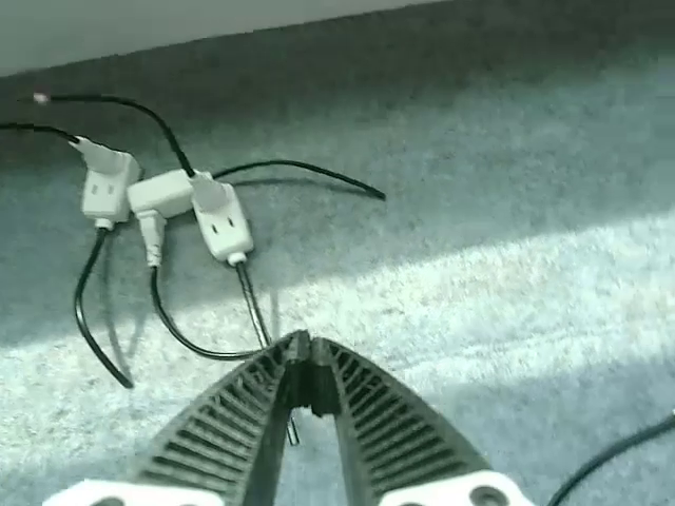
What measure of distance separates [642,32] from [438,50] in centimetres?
16.8

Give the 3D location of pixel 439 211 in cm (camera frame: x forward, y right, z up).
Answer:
(34.3, 6.5, 3.1)

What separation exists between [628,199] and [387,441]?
1.068ft

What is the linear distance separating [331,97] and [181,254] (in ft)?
0.547

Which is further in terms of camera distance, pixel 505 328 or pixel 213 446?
pixel 505 328

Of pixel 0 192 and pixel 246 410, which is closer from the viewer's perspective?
pixel 246 410

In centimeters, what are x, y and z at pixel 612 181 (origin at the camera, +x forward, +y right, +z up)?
(34.5, 19.1, 5.2)

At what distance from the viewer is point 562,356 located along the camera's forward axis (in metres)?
0.308

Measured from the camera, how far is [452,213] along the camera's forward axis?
0.342 m

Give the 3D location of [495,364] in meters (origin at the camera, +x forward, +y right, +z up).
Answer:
(0.309, 0.095, -0.071)

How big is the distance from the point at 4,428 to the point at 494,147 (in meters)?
0.388

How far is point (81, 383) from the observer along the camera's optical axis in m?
0.314

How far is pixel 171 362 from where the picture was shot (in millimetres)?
316

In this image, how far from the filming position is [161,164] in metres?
0.363

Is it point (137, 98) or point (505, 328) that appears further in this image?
point (137, 98)

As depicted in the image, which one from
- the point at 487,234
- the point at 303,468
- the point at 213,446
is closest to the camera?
the point at 213,446

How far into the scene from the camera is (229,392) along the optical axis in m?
0.099

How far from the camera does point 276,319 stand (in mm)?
322

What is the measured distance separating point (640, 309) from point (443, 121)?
19.0 cm

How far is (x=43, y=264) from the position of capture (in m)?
0.340

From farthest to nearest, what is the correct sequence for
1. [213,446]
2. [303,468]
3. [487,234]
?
[487,234] > [303,468] > [213,446]

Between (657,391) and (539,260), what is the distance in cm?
10.8

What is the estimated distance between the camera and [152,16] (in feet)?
1.211
